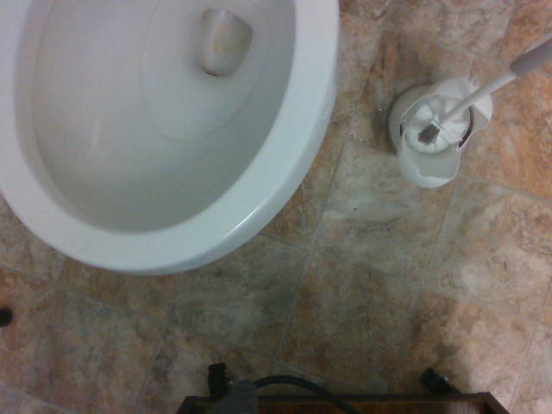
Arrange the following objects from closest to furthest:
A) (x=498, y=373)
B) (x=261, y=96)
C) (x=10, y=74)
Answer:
(x=10, y=74), (x=261, y=96), (x=498, y=373)

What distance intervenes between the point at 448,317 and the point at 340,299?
17.7 centimetres

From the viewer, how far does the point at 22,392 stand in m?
0.899

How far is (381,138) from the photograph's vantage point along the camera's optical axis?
2.864 feet

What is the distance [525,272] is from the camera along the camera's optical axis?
0.857 metres

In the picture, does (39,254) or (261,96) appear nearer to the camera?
(261,96)

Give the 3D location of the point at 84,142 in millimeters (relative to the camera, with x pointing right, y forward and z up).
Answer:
(-230, 629, 70)

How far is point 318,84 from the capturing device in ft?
1.702

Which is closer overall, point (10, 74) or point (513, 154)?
point (10, 74)

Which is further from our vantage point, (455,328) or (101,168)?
(455,328)

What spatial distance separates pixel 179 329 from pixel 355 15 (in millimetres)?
602

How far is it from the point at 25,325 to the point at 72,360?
0.099 meters

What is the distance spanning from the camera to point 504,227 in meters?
0.860

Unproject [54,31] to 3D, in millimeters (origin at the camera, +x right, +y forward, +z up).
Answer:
(-244, 580, 186)

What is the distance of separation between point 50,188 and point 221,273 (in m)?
0.388

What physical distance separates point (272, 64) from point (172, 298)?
0.451 metres

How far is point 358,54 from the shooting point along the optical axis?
876 mm

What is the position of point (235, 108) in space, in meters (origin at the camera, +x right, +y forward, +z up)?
(-0.055, 0.685, 0.122)

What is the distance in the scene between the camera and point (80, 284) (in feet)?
2.925

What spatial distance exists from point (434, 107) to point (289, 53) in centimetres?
28.9

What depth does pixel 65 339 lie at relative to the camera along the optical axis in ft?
2.932

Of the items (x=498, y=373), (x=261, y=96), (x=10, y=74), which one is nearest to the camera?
(x=10, y=74)

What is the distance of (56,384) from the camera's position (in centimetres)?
89.6
